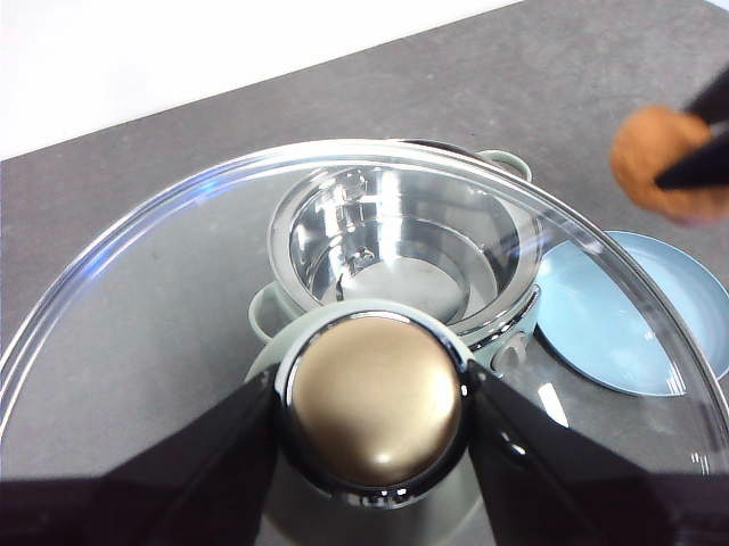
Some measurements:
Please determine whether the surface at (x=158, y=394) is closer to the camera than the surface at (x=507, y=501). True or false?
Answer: False
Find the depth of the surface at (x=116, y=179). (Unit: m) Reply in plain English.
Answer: Estimated at 0.709 meters.
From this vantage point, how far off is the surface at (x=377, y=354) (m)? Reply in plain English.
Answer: It's roughly 0.109 meters from the lens.
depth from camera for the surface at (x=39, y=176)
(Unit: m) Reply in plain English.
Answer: The camera is 0.719 meters from the surface at (x=39, y=176).
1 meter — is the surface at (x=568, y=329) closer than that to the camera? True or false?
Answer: True
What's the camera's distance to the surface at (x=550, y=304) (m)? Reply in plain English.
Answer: Around 0.542 meters.
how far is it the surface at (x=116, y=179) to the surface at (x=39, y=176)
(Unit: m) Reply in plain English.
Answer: roughly 0.112 meters
